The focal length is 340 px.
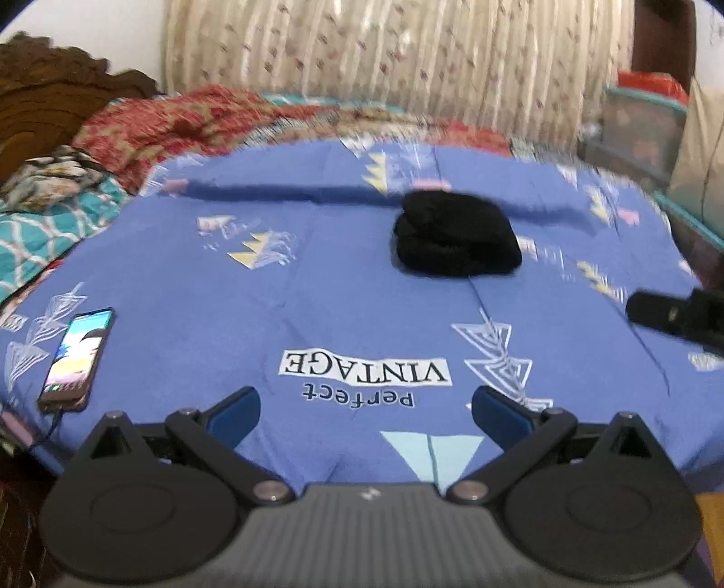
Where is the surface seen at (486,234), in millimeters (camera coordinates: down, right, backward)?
(-110, 162, -449)

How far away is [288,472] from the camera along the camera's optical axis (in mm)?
216

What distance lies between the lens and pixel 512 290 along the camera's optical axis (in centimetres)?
44.0

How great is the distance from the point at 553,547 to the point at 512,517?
1.1 centimetres

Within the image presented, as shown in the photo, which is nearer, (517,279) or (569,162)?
(517,279)

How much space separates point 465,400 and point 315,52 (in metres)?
1.359

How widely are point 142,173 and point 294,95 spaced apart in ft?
2.568

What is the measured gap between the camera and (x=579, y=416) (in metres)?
0.263

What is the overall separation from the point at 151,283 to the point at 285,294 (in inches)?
7.60

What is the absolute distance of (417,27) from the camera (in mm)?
967

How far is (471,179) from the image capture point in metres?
0.655

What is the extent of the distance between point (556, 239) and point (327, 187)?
1.583ft

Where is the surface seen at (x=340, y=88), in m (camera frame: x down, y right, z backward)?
(-0.889, -0.120, -1.127)

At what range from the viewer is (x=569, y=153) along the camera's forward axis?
47.96 inches

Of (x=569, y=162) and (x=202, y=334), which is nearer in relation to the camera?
(x=202, y=334)

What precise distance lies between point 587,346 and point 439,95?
124.0cm

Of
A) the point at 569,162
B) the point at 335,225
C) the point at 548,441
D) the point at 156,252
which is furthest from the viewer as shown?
the point at 569,162

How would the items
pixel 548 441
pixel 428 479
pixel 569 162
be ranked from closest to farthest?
pixel 548 441 → pixel 428 479 → pixel 569 162

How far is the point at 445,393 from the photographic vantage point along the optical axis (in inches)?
11.30

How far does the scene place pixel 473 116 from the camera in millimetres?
1210

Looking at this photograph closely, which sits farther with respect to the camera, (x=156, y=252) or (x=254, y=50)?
(x=254, y=50)

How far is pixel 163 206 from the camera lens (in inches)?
23.67

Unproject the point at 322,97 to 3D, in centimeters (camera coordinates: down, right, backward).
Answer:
(-86.2, -19.6, -114.7)
